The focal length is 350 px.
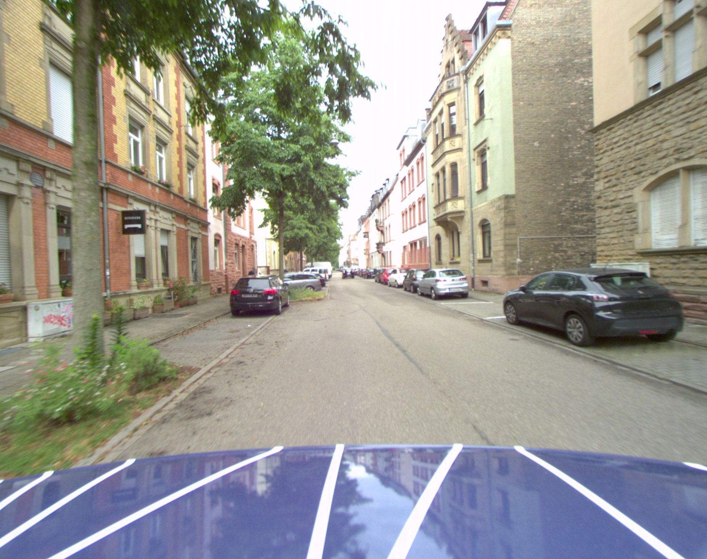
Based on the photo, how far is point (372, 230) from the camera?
65.4 metres

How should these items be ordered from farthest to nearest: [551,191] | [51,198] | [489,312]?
[551,191], [489,312], [51,198]

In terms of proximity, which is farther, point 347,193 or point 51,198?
point 347,193

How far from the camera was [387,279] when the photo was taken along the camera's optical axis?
30.4 meters

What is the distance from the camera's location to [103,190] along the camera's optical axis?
1028 centimetres

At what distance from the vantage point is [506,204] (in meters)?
16.0

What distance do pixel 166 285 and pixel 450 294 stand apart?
12.2 meters

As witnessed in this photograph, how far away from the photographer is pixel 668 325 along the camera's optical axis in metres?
6.05

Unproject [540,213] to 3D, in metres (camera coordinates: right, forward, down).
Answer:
(8.41, 16.05, -2.99)

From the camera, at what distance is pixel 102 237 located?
10.3 meters

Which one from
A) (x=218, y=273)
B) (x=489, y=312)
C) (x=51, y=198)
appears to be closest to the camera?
(x=51, y=198)

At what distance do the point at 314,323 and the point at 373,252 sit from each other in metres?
55.7

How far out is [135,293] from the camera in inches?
466

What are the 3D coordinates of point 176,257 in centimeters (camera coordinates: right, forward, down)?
(-791, 1519, -98)

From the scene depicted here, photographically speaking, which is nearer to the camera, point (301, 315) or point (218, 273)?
point (301, 315)

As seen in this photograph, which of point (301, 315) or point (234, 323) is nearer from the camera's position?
point (234, 323)

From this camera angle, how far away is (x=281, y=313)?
1418 cm

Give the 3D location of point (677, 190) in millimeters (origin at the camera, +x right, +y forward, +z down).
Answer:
(7488, 8332, -2059)

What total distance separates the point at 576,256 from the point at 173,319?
17286mm

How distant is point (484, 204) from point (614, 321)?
42.4 feet

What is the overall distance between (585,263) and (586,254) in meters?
0.42

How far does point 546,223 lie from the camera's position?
1610 centimetres

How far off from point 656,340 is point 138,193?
48.8 ft
